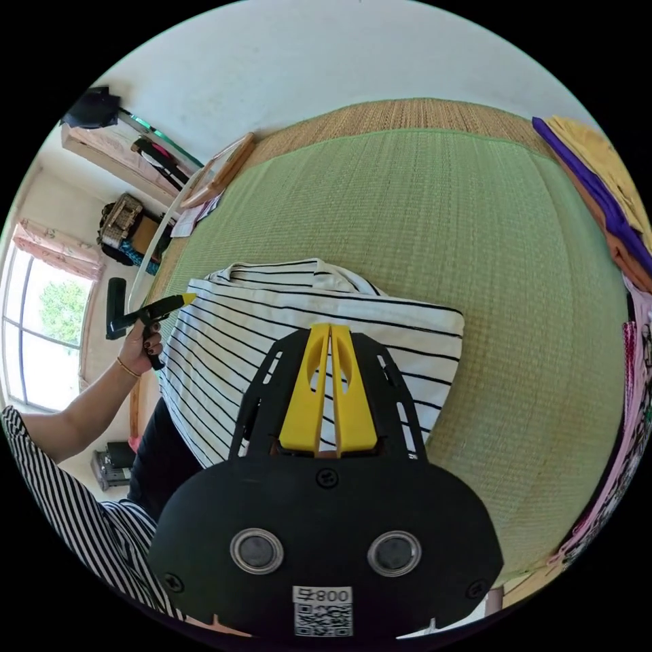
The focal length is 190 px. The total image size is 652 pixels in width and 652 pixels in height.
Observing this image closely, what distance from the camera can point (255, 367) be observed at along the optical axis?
0.261 meters

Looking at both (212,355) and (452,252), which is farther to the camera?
(212,355)

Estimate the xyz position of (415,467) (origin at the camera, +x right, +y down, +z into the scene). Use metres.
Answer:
(0.026, 0.042, 0.046)

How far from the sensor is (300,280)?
0.265 metres

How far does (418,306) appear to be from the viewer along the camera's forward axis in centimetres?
18.0

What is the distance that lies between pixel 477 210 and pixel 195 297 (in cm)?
56.0

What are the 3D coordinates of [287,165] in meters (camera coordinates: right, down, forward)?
(-0.110, -0.433, 0.378)

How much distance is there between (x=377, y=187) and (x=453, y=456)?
0.377 meters

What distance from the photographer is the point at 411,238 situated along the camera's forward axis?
215 millimetres

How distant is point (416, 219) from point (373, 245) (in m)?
0.072

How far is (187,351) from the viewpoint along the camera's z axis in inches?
13.78

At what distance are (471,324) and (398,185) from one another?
239 mm

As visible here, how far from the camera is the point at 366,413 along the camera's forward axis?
0.225ft

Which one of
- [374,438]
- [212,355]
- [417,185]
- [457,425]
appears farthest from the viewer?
[212,355]

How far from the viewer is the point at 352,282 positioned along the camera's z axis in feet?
0.750

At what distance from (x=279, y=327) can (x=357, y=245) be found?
15.7 centimetres

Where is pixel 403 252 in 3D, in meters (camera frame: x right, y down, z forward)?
(0.092, -0.097, 0.215)

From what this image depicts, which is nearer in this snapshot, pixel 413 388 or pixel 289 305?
pixel 413 388

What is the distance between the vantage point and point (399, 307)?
0.189m

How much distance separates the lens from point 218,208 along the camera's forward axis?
1.656ft

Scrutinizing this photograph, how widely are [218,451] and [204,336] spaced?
0.217 meters

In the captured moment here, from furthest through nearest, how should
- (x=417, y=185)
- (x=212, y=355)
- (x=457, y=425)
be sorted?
(x=212, y=355)
(x=417, y=185)
(x=457, y=425)

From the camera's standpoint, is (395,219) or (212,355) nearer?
(395,219)
